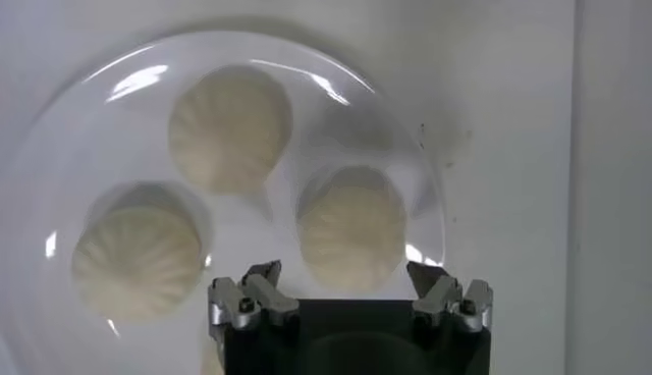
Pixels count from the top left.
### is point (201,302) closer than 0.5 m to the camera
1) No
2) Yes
2

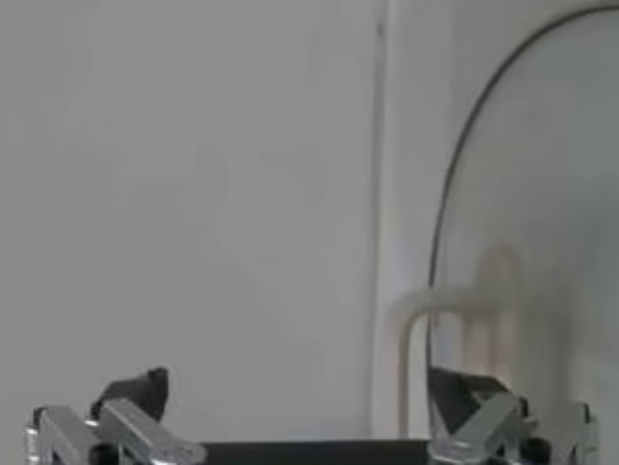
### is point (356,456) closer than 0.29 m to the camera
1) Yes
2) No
1

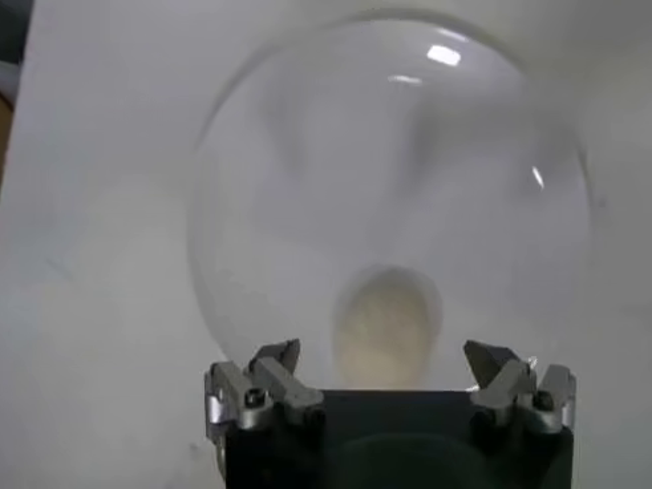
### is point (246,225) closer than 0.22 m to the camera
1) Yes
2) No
2

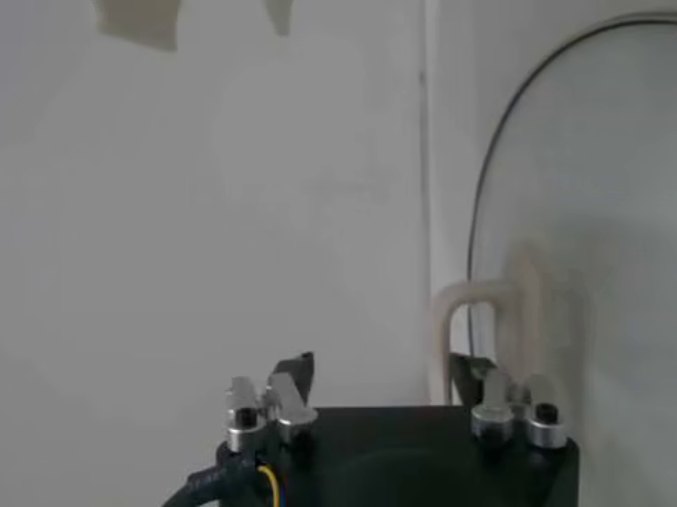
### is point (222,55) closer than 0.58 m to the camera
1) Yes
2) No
1

